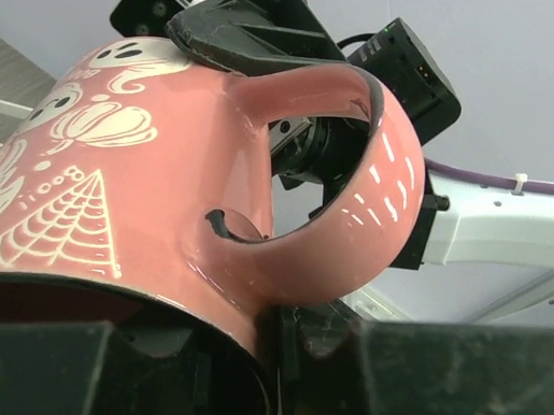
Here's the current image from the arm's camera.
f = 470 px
[request] distance from the surface at (192, 256) to the surface at (451, 157) in cm? Round it. Leave out the unit.
[reply] 63
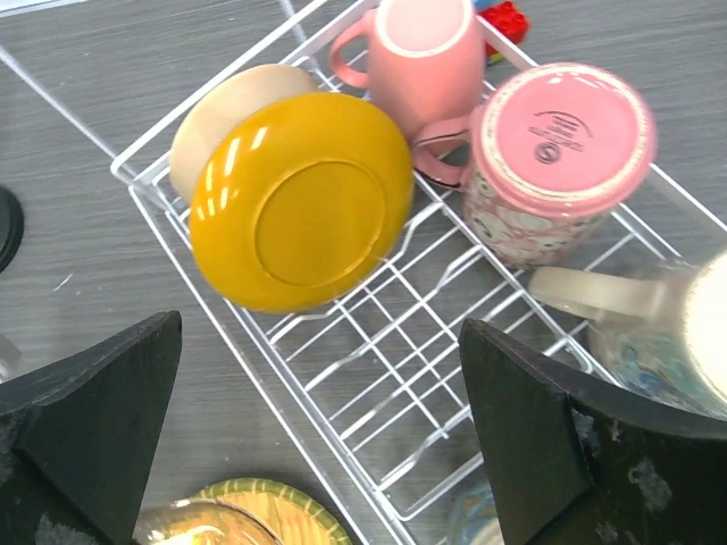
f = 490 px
[request] distance from the surface at (331, 351) to the surface at (14, 107) in cm? Round it. Leave out the unit.
[reply] 45
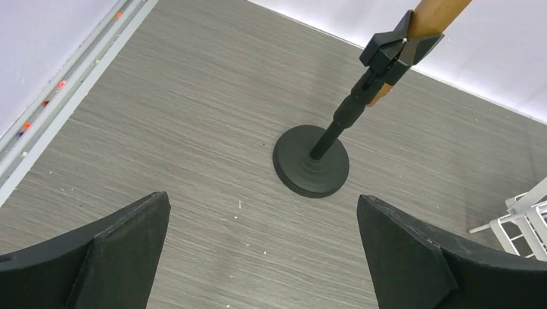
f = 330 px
[request] distance from the surface at (216, 72) to the surface at (278, 109) in cm? Round it. Leave out the unit.
[reply] 11
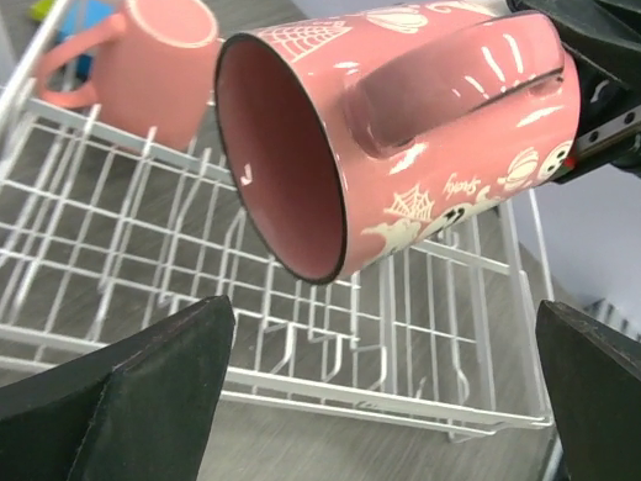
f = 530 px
[request] distance from the surface at (30, 403) to the surface at (557, 85) in cm? Round it. Leave out the unit.
[reply] 18
